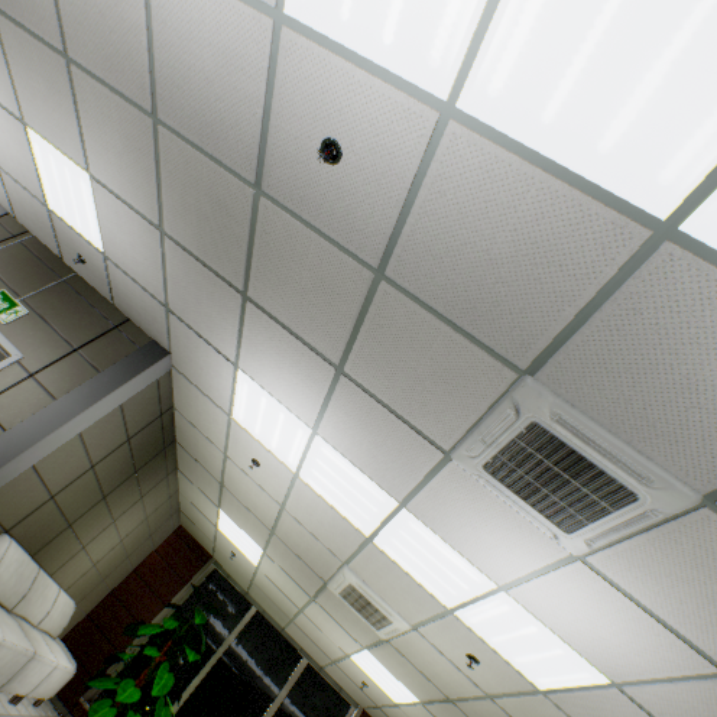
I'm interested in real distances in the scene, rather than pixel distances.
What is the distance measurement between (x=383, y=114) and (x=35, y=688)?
7.98 m

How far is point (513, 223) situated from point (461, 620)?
407 cm

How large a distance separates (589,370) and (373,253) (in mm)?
1289

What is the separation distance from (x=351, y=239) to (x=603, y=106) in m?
1.41

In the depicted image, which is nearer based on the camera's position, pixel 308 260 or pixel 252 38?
pixel 252 38

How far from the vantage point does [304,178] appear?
2665 millimetres

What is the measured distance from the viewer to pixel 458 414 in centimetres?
305

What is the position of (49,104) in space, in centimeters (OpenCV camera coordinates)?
(-271, -223, 380)

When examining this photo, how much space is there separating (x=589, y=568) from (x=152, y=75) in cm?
434

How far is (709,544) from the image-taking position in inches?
99.7

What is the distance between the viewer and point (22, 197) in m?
5.28

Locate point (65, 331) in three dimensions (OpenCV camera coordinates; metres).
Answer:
(-3.33, -0.31, 5.06)

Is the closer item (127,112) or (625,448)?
(625,448)

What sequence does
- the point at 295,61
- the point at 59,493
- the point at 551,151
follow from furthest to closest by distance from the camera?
the point at 59,493, the point at 295,61, the point at 551,151

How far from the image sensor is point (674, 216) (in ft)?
5.85

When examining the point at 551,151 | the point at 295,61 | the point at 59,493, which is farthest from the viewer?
the point at 59,493

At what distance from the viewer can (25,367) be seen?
469 cm

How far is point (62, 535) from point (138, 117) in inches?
211

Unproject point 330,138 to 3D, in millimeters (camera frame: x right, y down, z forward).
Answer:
(-155, -1180, 2402)

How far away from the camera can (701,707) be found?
3310mm

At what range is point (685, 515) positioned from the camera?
8.24 ft

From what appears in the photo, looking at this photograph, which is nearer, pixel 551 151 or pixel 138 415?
pixel 551 151

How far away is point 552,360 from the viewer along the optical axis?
2428 millimetres
